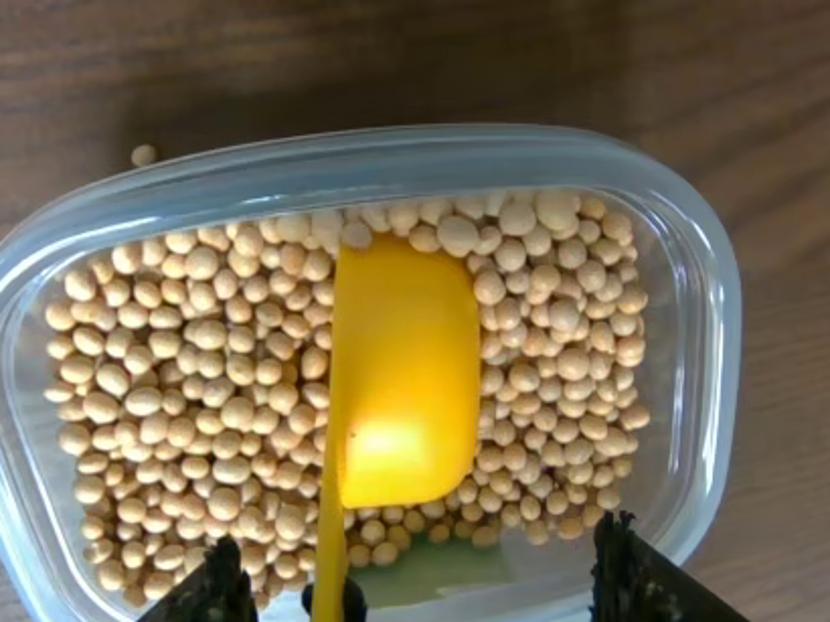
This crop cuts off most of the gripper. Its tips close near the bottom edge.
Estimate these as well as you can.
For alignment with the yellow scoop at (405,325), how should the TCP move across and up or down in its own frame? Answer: right: 0.000 m, up: 0.021 m
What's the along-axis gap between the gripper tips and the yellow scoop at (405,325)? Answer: 0.056 m
